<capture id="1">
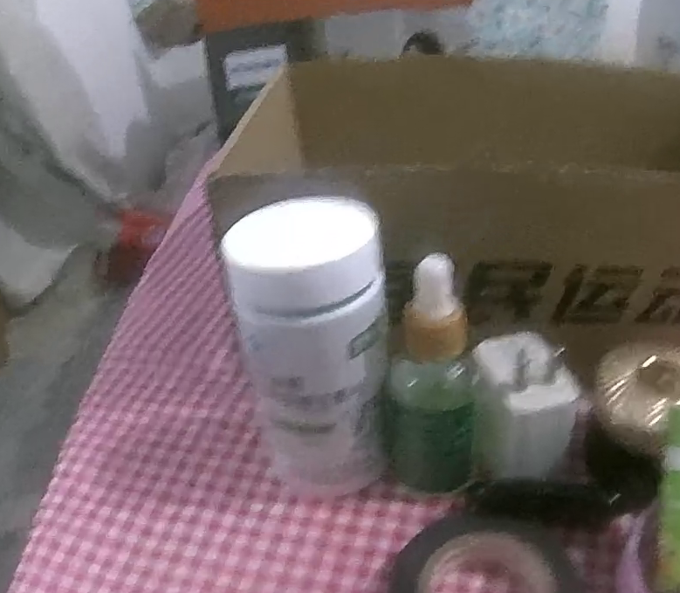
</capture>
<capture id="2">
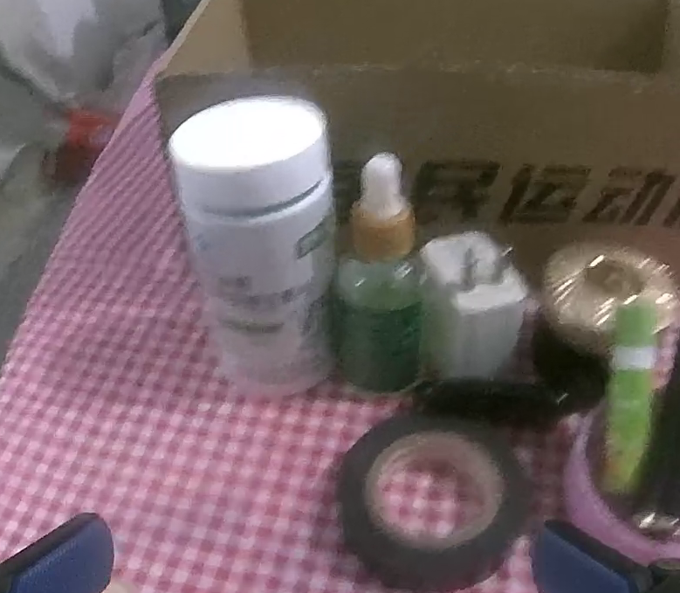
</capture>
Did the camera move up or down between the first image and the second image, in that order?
down
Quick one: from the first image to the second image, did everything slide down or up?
up
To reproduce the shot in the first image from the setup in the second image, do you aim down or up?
up
